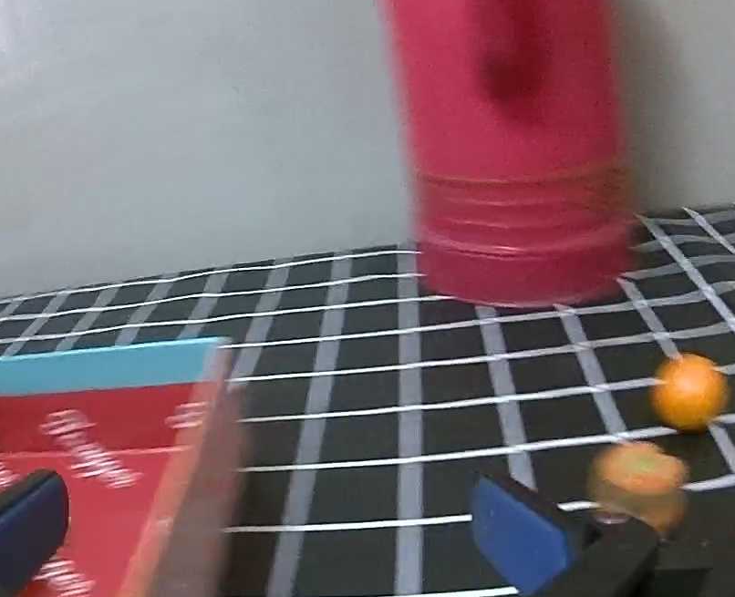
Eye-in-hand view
How far is the checked tablecloth at x=364, y=394 away from the grey wall at x=127, y=2? [cm] 35.1 cm
How far is the point at x=496, y=90 away from the orange at x=692, y=392? [cm] 17.7 cm
How far is the point at x=11, y=376 away from the red flask at x=501, y=47? [cm] 28.4 cm
